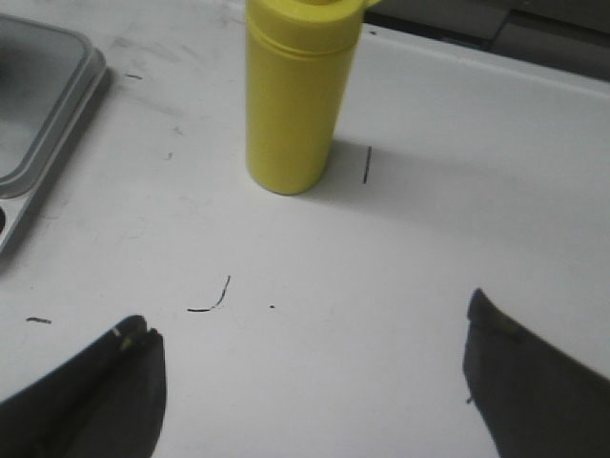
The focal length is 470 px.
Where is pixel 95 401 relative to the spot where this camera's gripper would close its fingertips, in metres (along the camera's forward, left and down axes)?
(-0.032, 0.040, 0.001)

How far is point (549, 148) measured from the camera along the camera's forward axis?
1.374 ft

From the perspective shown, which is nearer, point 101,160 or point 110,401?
point 110,401

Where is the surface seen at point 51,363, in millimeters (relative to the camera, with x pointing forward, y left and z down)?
(288, 152, 88)

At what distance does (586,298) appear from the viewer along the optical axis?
0.353 m

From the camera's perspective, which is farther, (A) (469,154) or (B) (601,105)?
(B) (601,105)

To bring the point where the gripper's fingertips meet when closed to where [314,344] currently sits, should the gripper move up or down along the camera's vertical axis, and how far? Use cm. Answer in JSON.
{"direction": "down", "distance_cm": 5.3}

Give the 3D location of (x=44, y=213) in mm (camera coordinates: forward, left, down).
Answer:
(331, 180, -3)

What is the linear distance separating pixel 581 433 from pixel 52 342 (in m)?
0.301

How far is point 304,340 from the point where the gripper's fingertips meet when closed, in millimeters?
203

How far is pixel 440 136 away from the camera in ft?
1.344

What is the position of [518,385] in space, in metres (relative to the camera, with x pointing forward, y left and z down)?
(0.090, -0.041, 0.032)

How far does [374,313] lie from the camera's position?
1.076 ft

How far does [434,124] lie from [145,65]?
10.05 inches

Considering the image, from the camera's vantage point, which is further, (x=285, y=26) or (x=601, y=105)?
(x=601, y=105)

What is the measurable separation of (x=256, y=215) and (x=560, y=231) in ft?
0.797

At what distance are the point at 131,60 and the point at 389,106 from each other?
22.7 cm

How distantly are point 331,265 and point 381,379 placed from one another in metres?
0.084

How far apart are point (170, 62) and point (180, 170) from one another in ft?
0.363

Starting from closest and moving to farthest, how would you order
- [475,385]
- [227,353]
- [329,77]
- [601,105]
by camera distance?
[475,385] < [329,77] < [227,353] < [601,105]

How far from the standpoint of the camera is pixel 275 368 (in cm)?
30.3

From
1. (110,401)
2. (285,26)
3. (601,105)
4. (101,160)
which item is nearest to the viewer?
(110,401)

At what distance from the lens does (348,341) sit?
0.317 metres

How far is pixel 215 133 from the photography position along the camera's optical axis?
0.382 meters

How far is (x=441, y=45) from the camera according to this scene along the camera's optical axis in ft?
1.511

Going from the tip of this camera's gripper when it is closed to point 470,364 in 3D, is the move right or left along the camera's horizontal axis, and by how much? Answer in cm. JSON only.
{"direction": "right", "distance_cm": 3.7}

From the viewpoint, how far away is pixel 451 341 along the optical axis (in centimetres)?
32.6
